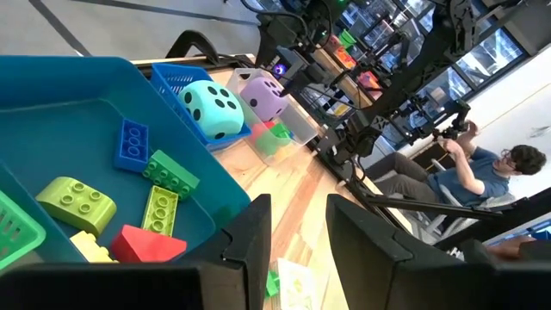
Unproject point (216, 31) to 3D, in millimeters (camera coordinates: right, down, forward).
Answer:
(-664, -1382, 3038)

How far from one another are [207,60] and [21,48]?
1321 millimetres

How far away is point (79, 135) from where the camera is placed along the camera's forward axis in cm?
31.7

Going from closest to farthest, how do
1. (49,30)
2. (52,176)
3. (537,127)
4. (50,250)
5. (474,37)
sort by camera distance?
(50,250) < (52,176) < (474,37) < (49,30) < (537,127)

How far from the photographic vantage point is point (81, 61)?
304 millimetres

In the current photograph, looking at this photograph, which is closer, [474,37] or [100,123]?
[100,123]

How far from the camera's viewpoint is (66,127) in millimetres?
313

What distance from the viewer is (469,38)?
0.51 metres

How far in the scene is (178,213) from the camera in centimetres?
34.5

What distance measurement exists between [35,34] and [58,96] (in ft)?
5.28

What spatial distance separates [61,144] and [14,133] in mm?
38

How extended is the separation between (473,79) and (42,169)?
460.6 centimetres

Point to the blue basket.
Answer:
(176, 82)

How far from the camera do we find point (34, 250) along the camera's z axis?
8.92 inches

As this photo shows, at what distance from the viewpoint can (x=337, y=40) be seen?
2.24m

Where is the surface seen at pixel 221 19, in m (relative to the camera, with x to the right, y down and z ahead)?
(-0.678, -1.688, 3.386)

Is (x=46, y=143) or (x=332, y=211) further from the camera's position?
(x=46, y=143)

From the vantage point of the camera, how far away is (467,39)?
1.681 ft
